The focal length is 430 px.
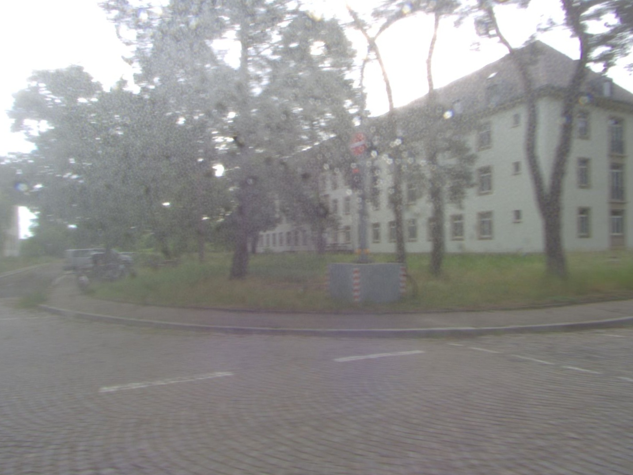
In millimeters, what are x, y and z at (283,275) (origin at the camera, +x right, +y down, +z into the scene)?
(-1352, 1462, 17335)

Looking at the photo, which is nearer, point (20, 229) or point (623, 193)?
point (623, 193)

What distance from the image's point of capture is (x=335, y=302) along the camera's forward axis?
10640 mm

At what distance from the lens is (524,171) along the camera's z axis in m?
33.3

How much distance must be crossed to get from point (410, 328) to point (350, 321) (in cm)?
134

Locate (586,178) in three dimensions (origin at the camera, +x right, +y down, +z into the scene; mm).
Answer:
(20139, -4249, 34118)

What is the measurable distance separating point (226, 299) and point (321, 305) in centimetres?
264

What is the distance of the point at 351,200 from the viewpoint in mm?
53712

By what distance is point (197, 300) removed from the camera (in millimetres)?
11398

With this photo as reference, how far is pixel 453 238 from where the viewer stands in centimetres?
3931

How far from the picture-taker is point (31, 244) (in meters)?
70.5

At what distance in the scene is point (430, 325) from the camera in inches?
337

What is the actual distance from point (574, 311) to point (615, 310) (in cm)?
83

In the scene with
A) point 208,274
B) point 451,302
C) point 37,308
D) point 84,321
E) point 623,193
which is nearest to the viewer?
point 84,321

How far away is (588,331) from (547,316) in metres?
0.98

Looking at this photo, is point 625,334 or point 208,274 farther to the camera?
point 208,274

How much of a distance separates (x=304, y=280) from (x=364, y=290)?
6.99 metres

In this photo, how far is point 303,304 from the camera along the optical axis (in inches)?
407

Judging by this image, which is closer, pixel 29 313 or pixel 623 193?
pixel 29 313

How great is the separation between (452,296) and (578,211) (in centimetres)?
2694

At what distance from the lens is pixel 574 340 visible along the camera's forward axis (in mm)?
7616

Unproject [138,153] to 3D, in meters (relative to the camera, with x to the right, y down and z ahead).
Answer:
(-4.92, -2.22, 11.70)

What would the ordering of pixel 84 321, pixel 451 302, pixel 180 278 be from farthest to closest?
pixel 180 278 > pixel 451 302 > pixel 84 321
